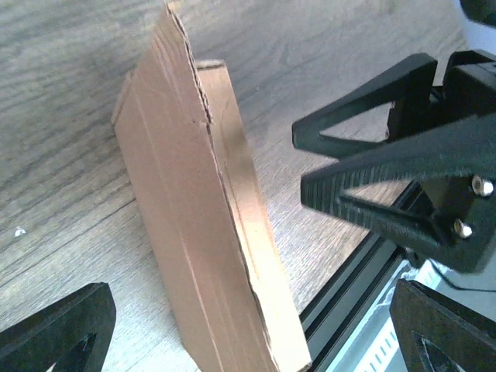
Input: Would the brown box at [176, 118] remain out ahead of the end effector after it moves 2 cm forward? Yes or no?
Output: yes
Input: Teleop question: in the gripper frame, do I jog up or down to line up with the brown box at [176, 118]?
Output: up
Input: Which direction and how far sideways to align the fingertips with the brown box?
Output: 3.0 cm to the left
